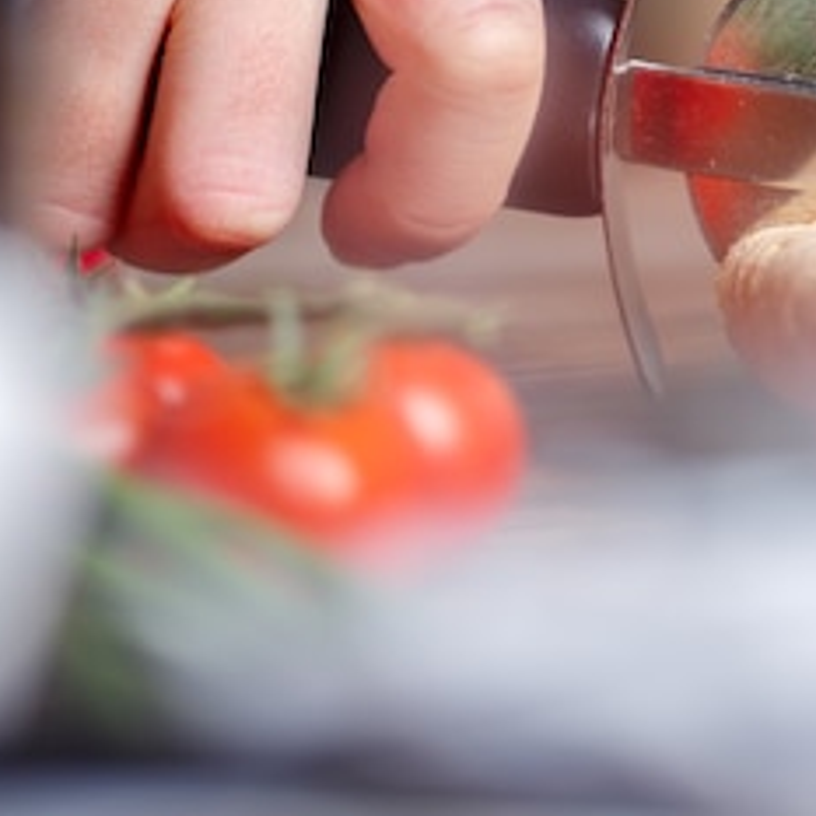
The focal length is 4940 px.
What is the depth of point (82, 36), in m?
0.715
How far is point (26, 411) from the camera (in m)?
0.545
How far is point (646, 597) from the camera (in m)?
0.565
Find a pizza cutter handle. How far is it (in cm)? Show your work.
Pixel: (555, 117)
Opposite edges: (316, 92), (597, 103)
Apparent span = √((597 − 316)² + (103 − 92)²) = 281 px
Physical span ≈ 4.2 cm
Depth = focal length × physical span ÷ apparent span = 4940 × 4.2 ÷ 281 = 73.8 cm
